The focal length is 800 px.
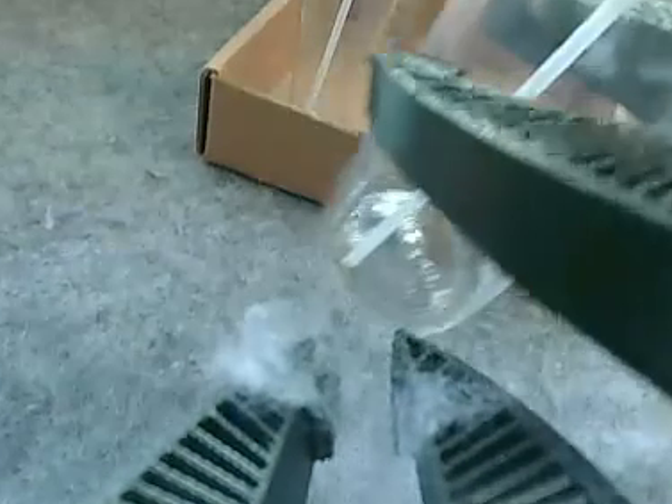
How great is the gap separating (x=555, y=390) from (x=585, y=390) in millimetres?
11

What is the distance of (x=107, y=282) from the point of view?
10.54 inches

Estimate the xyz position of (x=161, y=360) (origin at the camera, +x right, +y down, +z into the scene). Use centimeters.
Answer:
(-5.3, 3.3, 24.9)

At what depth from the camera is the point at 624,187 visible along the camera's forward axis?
0.090 metres

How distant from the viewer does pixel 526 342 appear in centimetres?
28.1

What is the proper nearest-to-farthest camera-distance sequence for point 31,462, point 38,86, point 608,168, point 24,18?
1. point 608,168
2. point 31,462
3. point 38,86
4. point 24,18

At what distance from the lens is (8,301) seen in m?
0.255

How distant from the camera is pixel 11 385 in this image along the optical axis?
0.234m

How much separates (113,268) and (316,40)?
110 millimetres

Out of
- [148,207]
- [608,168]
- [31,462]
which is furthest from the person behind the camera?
[148,207]

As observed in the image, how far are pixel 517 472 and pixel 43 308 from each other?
19.4 centimetres

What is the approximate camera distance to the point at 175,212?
11.67 inches

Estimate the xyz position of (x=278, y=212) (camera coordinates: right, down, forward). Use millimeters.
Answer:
(-22, -15, 306)

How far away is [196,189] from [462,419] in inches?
8.54

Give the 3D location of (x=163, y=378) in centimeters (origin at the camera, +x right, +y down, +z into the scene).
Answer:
(-5.2, 3.8, 24.5)

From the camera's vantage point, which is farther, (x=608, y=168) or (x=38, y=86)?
(x=38, y=86)

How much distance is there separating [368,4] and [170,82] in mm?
111

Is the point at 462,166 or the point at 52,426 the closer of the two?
the point at 462,166

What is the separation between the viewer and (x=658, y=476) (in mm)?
250

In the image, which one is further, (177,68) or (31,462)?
(177,68)

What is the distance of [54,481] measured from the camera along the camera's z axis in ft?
0.708

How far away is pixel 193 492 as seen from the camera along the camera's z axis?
0.099 m

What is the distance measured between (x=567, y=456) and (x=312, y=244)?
0.204 metres
